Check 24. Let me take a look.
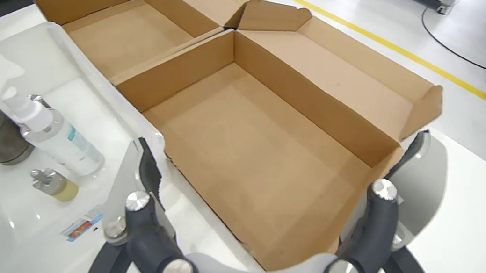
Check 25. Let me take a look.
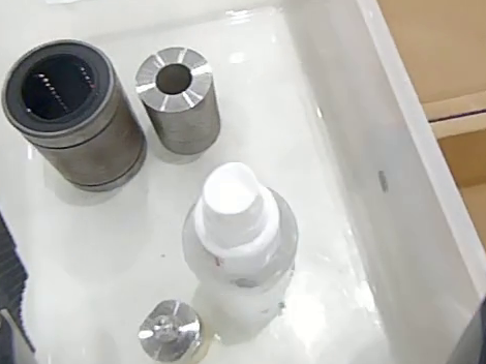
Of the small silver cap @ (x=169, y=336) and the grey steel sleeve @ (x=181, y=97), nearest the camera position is the small silver cap.
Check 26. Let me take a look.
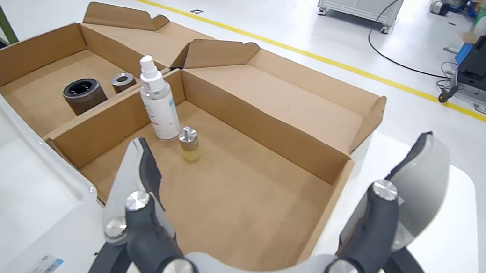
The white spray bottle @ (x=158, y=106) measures 4.1 cm across.
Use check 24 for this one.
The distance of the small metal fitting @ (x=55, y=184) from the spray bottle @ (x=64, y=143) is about 5.1 cm.
